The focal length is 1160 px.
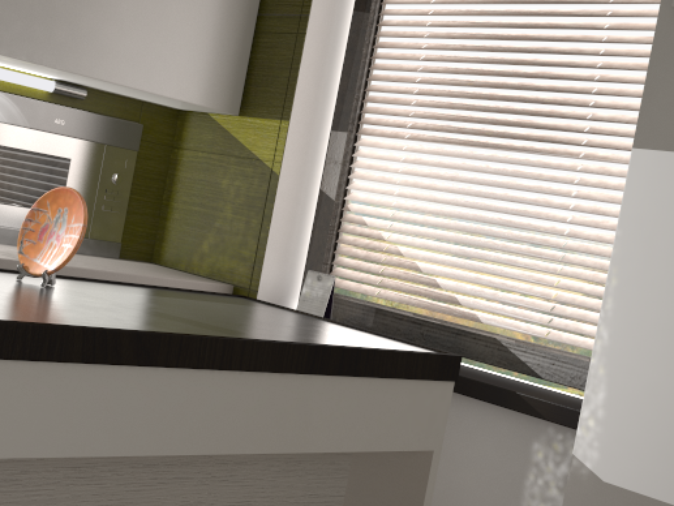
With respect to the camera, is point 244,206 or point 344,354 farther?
point 244,206

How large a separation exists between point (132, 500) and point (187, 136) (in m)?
2.10

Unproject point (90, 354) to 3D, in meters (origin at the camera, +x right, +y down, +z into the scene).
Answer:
(-0.36, 0.15, 1.68)

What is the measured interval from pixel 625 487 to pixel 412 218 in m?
1.16

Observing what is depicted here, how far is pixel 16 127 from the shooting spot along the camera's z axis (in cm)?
355

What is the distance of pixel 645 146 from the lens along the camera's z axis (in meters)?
2.69

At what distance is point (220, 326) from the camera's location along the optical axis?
6.76 ft

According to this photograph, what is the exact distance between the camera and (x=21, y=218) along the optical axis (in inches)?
142

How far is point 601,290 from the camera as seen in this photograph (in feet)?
10.1

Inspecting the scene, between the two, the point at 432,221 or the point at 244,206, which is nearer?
the point at 432,221

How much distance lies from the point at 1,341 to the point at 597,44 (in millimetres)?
11393

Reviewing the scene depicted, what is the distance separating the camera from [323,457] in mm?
2408

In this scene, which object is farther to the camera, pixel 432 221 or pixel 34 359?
pixel 432 221

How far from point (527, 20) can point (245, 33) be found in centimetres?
888

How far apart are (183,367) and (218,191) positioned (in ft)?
6.76

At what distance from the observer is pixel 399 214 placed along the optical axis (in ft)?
11.7

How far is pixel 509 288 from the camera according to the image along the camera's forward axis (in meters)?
3.26

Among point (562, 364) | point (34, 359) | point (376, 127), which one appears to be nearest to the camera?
point (34, 359)

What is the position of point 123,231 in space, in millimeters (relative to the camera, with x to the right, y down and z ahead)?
(-734, -74, 3925)

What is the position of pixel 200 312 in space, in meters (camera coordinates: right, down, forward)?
(-0.27, 0.12, 2.24)

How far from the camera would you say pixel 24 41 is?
3.16 meters

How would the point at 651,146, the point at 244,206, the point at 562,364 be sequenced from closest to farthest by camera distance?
the point at 651,146, the point at 562,364, the point at 244,206

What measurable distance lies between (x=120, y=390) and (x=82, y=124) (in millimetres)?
2141
